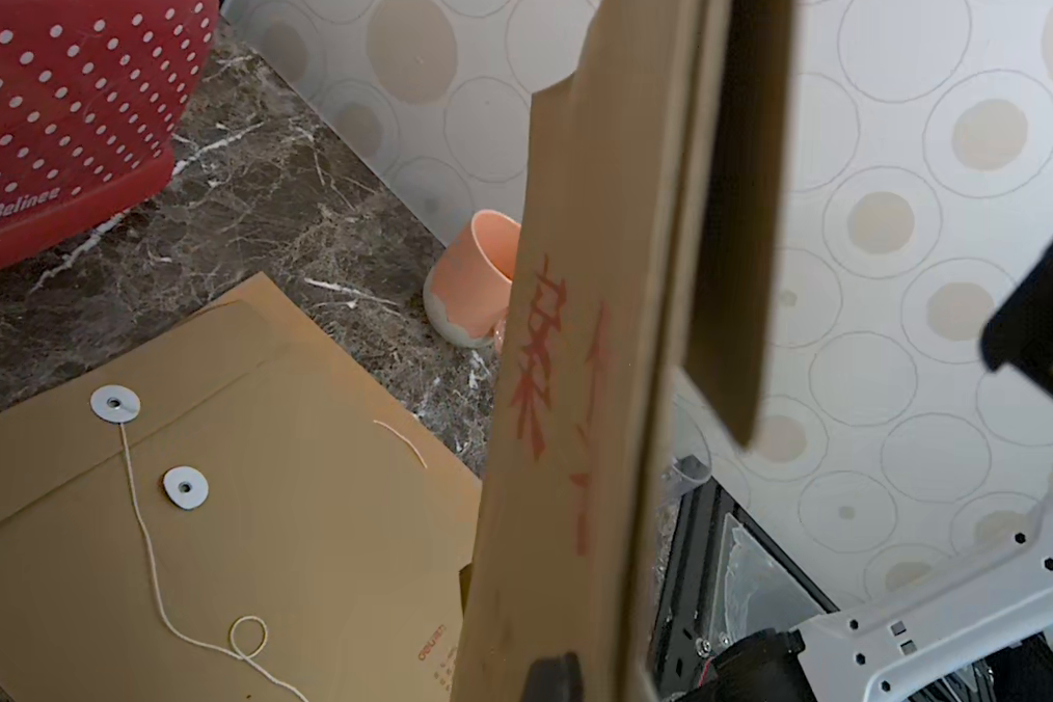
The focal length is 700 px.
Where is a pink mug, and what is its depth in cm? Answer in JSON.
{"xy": [467, 287], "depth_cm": 60.3}
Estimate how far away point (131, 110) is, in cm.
40.8
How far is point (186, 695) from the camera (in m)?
0.342
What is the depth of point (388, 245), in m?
0.663
